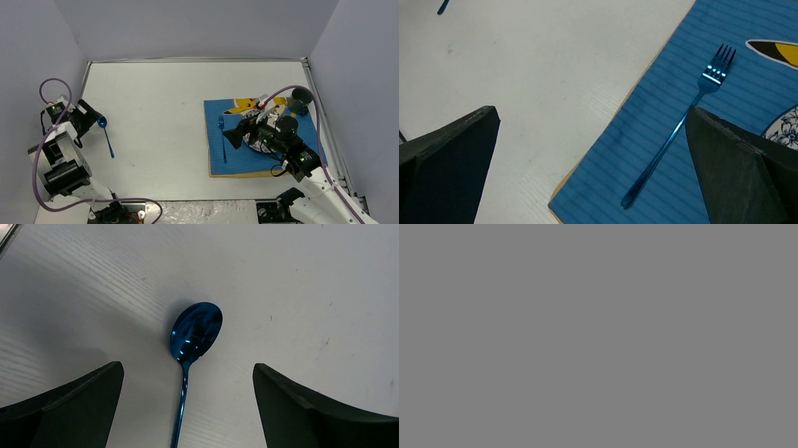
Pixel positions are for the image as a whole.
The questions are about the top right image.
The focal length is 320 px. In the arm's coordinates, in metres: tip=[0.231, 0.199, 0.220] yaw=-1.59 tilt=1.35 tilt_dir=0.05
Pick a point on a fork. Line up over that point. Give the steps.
Fork: at (713, 76)
Spot straight below the gripper: (651, 178)
Error right in the picture ≈ 0.082 m
Error up in the picture ≈ 0.109 m
Picture right, in the arm's axes = (cos(yaw), sin(yaw)) = (cos(-1.59), sin(-1.59)) = (-0.019, -1.000)
Picture up, in the arm's axes = (-sin(yaw), cos(yaw)) = (1.000, -0.019)
Move = error right * picture right + error up * picture up = 0.082 * (-0.019, -1.000) + 0.109 * (1.000, -0.019) = (0.107, -0.084) m
Goal = tip + move = (0.231, 0.199) + (0.107, -0.084) = (0.338, 0.115) m
Length of the move = sqrt(0.107^2 + (-0.084)^2) = 0.136 m
Already lined up (within 0.02 m)? 0.136 >= 0.02, so no
